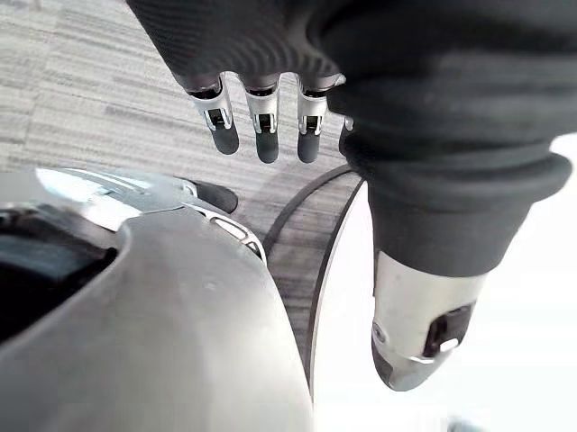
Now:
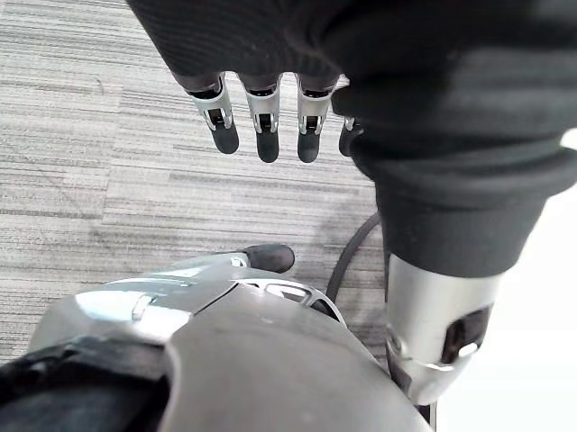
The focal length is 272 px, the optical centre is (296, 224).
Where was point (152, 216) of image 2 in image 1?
[82, 149]
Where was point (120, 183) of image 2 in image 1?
[48, 108]
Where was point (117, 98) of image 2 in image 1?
[55, 17]
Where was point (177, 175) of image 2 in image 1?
[114, 109]
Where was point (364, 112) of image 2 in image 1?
on the gripper
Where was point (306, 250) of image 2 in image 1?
[246, 205]
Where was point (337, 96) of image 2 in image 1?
on the gripper
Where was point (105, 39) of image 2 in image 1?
out of view
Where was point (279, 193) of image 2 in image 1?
hidden
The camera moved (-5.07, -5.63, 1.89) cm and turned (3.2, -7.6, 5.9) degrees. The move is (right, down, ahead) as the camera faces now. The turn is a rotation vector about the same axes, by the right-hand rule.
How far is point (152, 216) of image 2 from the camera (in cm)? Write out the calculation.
Same point in image 1: (82, 149)
Lens distortion: small
With the camera's turn undone = (82, 149) rotated by (-3.2, 7.6, -5.9) degrees = (132, 189)
Disparity in y = 189 - 216 = -27 px
Pixels from centre = 189 - 224 = -35 px
Depth = (focal length * move down - pixels from centre * move ahead) / disparity = (272 * (-5.63) - (-35) * 1.89) / (-27) = (-1531.36 - (-66.15)) / (-27) = -1465.21 / (-27) = 54.3 cm
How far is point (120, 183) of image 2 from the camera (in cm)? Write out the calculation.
Same point in image 1: (48, 108)
Lens distortion: small
With the camera's turn undone = (48, 108) rotated by (-3.2, 7.6, -5.9) degrees = (103, 157)
Disparity in y = 157 - 183 = -26 px
Pixels from centre = 157 - 224 = -67 px
Depth = (focal length * move down - pixels from centre * move ahead) / disparity = (272 * (-5.63) - (-67) * 1.89) / (-26) = (-1531.36 - (-126.63)) / (-26) = -1404.73 / (-26) = 54.0 cm
